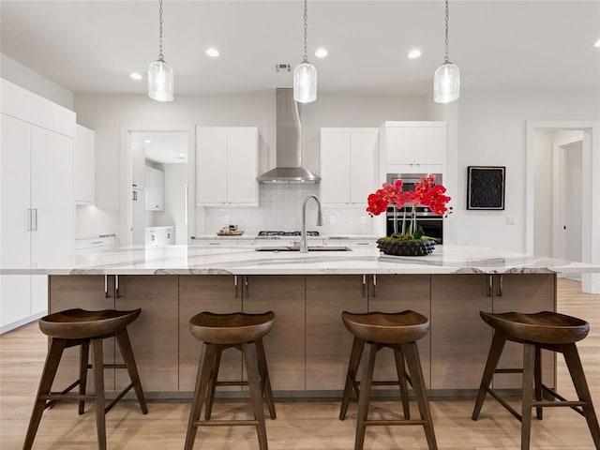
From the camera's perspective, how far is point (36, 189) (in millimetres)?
3779

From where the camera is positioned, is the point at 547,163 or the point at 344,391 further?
the point at 547,163

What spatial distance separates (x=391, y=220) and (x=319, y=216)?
235 cm

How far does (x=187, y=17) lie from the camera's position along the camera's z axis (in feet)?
10.6

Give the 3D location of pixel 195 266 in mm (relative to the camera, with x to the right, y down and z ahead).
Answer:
(-536, 214, 1849)

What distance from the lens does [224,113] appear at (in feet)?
17.1

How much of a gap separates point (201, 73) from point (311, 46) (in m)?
1.51

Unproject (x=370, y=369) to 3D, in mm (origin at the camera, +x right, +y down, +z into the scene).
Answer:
(332, 679, 1689)

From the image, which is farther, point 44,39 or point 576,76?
point 576,76

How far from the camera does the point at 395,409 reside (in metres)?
2.12

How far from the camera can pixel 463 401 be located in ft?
7.24

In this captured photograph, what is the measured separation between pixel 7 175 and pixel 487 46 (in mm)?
4951

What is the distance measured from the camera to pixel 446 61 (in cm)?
240

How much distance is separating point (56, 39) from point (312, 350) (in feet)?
12.9

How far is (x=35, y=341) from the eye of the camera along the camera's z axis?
3.28 m

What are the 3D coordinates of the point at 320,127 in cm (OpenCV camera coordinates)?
(29, -141, 523)

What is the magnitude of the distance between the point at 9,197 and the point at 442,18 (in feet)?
14.3

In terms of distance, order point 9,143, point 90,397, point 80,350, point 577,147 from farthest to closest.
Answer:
point 577,147 > point 9,143 > point 80,350 > point 90,397

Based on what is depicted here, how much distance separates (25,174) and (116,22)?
1773 millimetres

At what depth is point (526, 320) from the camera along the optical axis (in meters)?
1.94

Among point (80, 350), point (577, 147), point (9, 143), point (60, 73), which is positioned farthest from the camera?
point (577, 147)

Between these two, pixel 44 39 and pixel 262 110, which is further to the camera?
pixel 262 110

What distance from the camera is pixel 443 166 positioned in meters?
4.69
